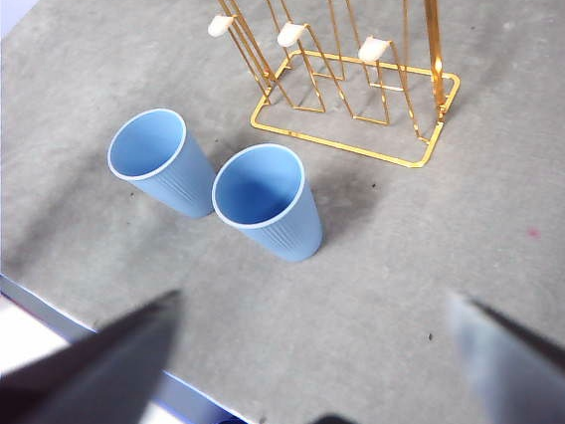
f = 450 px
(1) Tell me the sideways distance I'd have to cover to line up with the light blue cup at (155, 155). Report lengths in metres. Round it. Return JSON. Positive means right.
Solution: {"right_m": -0.19}
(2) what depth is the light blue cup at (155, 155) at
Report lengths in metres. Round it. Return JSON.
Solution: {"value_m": 0.49}
